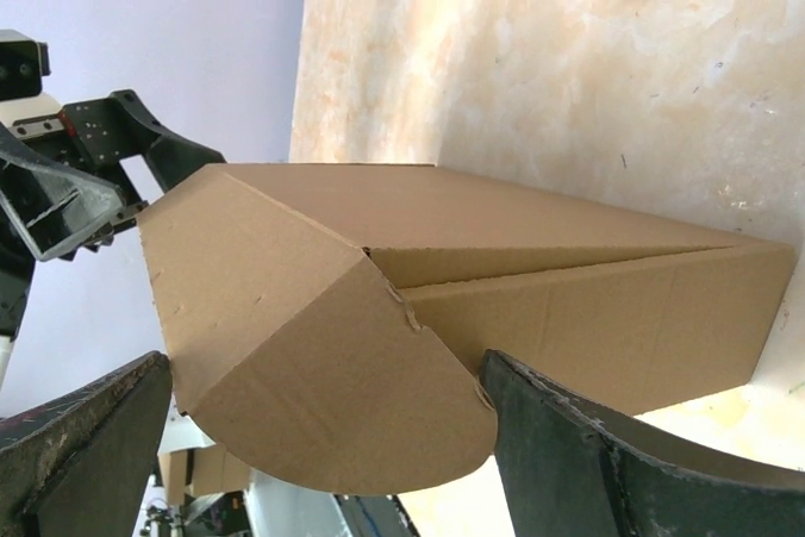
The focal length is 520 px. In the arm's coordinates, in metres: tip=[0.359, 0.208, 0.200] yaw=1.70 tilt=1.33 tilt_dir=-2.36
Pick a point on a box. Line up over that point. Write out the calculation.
Box: at (344, 274)
Where the gripper would land: (325, 360)
Error right in the picture ≈ 0.018 m
Error up in the picture ≈ 0.024 m
Picture right, in the arm's axes = (cos(yaw), sin(yaw)) = (cos(1.70), sin(1.70)) = (-0.129, 0.992)
Picture up, in the arm's axes = (-sin(yaw), cos(yaw)) = (-0.992, -0.129)
Move = error right × picture right + error up × picture up = 0.018 × (-0.129, 0.992) + 0.024 × (-0.992, -0.129) = (-0.026, 0.015) m
Target = tip + move = (0.359, 0.208) + (-0.026, 0.015) = (0.333, 0.223) m
Distance to move = √((-0.026)² + 0.015²) = 0.030 m
Already lined up (within 0.02 m)? 0.030 ≥ 0.02, so no
